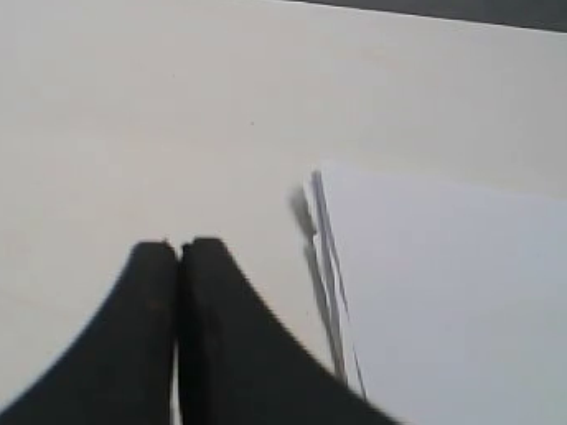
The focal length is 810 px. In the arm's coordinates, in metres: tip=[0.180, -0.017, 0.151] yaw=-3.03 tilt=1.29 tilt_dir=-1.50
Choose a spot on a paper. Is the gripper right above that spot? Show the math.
Paper: pixel (521, 333)
Where the gripper would land: below the picture
Error right in the picture: about 0.189 m
Error up in the picture: about 0.168 m
Picture right, in the arm's axes = (cos(yaw), sin(yaw)) = (cos(-3.03), sin(-3.03)) = (-0.994, -0.111)
Picture up, in the arm's axes = (-sin(yaw), cos(yaw)) = (0.111, -0.994)
Move = error right * picture right + error up * picture up = 0.189 * (-0.994, -0.111) + 0.168 * (0.111, -0.994) = (-0.169, -0.188) m
Goal = tip + move = (0.180, -0.017) + (-0.169, -0.188) = (0.011, -0.205) m
Distance to move = sqrt((-0.169)^2 + (-0.188)^2) = 0.253 m
Lined up (within 0.02 m)? 0.253 >= 0.02, so no
